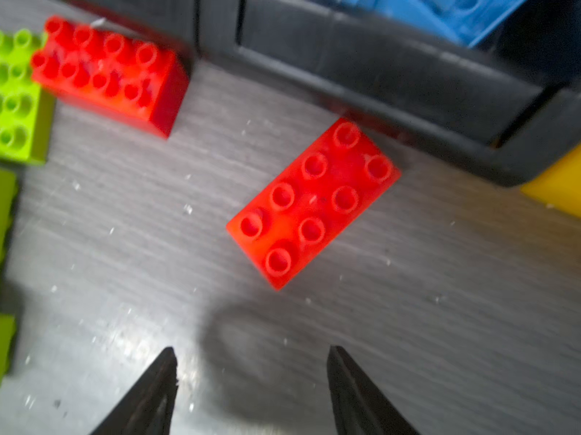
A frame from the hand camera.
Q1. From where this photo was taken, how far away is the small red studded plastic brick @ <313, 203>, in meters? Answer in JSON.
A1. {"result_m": 0.097}

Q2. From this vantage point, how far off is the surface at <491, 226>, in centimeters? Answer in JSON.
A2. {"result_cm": 11.8}

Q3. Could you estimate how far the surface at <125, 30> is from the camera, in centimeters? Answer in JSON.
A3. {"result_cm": 11.7}

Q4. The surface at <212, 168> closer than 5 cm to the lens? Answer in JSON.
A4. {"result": false}

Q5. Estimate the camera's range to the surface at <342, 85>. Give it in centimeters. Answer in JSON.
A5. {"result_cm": 8.4}

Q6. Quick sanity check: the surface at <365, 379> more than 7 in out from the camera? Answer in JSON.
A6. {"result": false}

